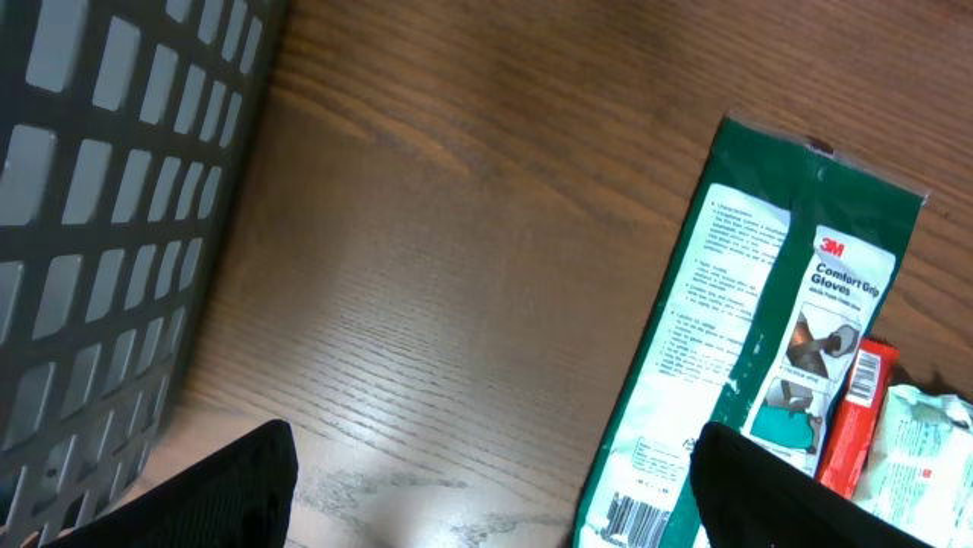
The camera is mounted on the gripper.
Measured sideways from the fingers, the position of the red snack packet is 225 millimeters to the right.
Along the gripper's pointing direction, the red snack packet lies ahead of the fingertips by 159 millimeters.
